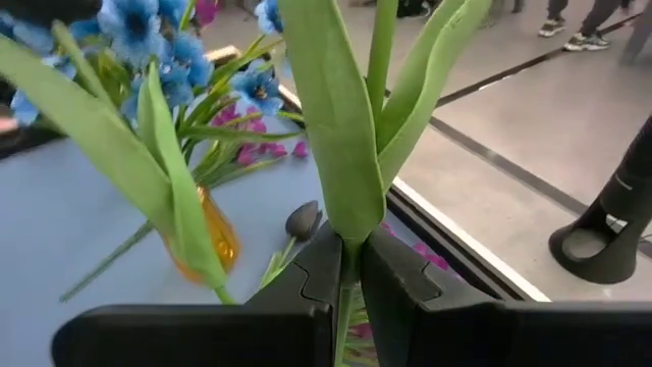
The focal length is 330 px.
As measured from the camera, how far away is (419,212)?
0.355 m

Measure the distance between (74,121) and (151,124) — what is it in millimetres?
26

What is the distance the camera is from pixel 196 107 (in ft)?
0.687

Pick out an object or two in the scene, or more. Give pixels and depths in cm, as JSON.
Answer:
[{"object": "dark purple tulip sprig", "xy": [341, 122], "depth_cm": 7.9}]

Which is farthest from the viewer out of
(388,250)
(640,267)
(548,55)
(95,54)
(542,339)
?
(548,55)

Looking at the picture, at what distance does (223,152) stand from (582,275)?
129.3cm

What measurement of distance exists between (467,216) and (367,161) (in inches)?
57.38

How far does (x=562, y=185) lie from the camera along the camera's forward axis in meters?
1.464

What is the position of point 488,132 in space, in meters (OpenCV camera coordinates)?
(0.895, -0.260, 1.796)

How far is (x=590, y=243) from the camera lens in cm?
113.9

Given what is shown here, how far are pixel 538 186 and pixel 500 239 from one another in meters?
0.377

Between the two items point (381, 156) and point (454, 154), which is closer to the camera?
point (381, 156)

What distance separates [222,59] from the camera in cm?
70.8

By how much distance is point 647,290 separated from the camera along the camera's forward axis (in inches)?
42.97

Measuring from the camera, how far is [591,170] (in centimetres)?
150.6

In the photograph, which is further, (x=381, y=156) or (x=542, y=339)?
(x=381, y=156)

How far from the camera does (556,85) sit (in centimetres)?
206.6

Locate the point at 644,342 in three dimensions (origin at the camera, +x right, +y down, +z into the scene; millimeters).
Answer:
(34, 18, 35)
